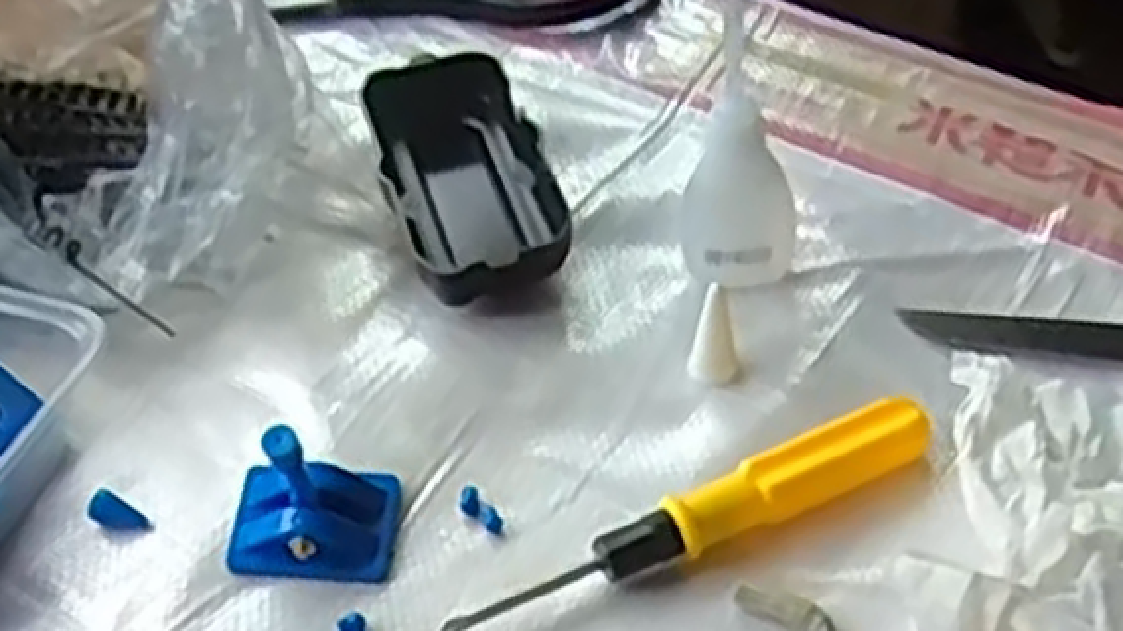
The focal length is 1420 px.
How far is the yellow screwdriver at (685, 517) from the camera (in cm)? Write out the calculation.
Edge pixels: (449, 630), (930, 418)
Real span across the view ≈ 14.2 cm
Span in the image = √((930 − 449)² + (630 − 418)²) = 526 px
Distance = focal length × real span ÷ span in the image = 1420 × 14.2 ÷ 526 = 38.3 cm
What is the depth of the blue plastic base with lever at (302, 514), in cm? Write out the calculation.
Edge pixels: (237, 505), (402, 504)
Real span across the view ≈ 4.5 cm
Span in the image = √((402 − 237)² + (505 − 504)²) = 165 px
Distance = focal length × real span ÷ span in the image = 1420 × 4.5 ÷ 165 = 38.7 cm
